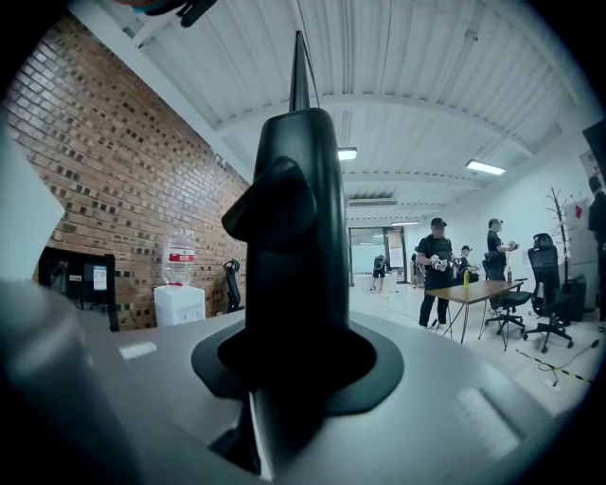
estimated depth of the spot at pixel (365, 263) = 13 ft
the spot at pixel (403, 144) distance to camera = 5 ft
the spot at pixel (387, 213) z distance from camera = 13 ft
excess range of the spot at pixel (405, 185) relative to the spot at pixel (220, 120) = 4 ft
farther of the spot at pixel (226, 184) and the spot at pixel (202, 286) = The spot at pixel (226, 184)
